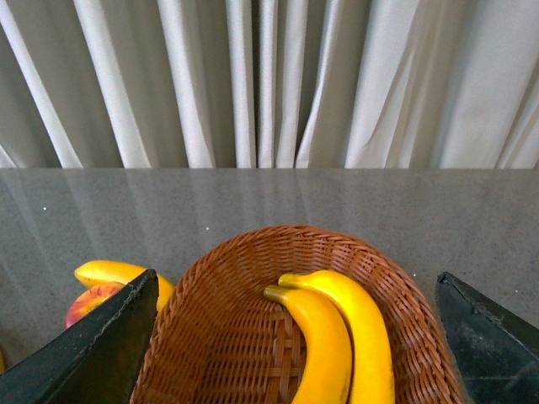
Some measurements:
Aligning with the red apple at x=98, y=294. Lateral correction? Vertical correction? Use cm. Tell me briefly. 18.8 cm left and 18.5 cm down, then it's aligned.
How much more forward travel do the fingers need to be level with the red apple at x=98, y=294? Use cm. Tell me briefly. 17.9 cm along the approach axis.
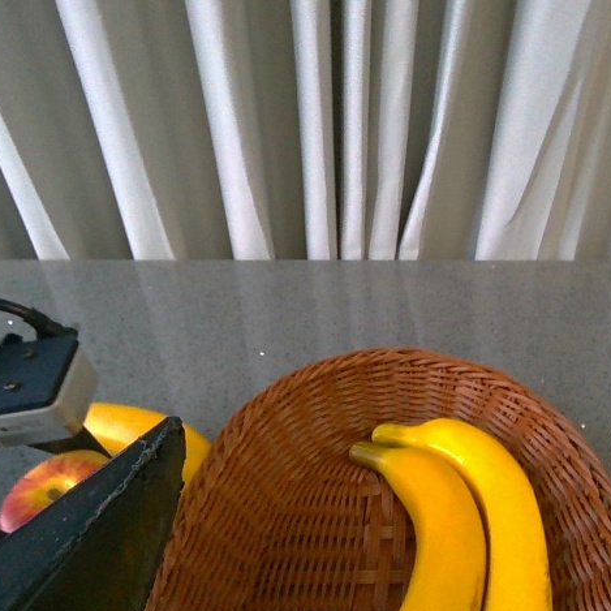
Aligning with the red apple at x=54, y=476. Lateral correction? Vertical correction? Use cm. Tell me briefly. 17.6 cm left and 14.8 cm down, then it's aligned.
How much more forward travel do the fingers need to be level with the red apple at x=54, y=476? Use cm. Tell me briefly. 12.6 cm along the approach axis.
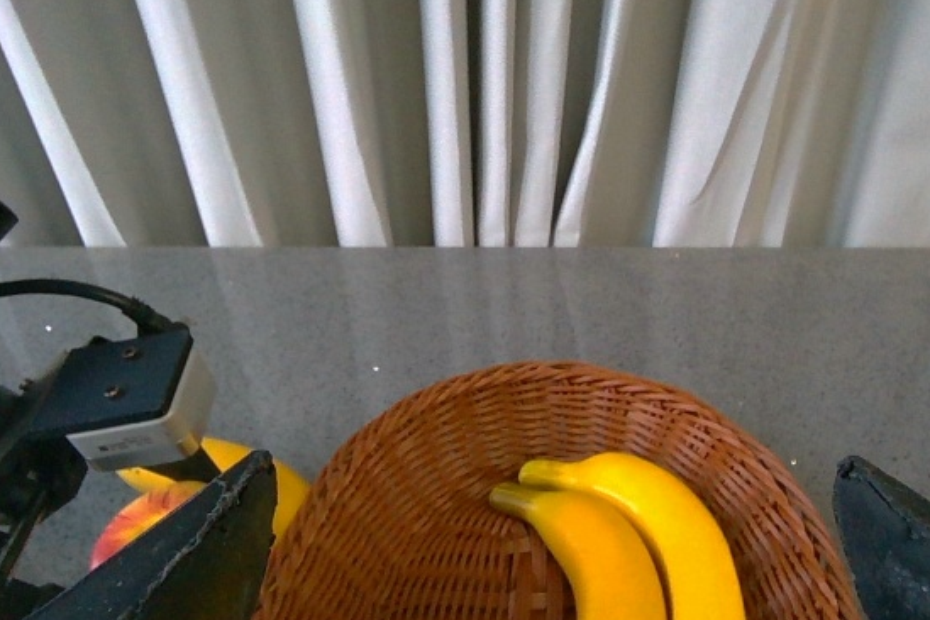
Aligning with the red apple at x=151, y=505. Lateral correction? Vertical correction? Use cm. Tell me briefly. 17.3 cm left and 16.3 cm down, then it's aligned.
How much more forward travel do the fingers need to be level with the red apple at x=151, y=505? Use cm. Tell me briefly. 15.4 cm along the approach axis.
